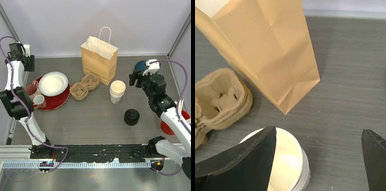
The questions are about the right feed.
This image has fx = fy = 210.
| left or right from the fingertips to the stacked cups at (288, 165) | left |
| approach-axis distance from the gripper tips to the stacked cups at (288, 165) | 3.9 cm |
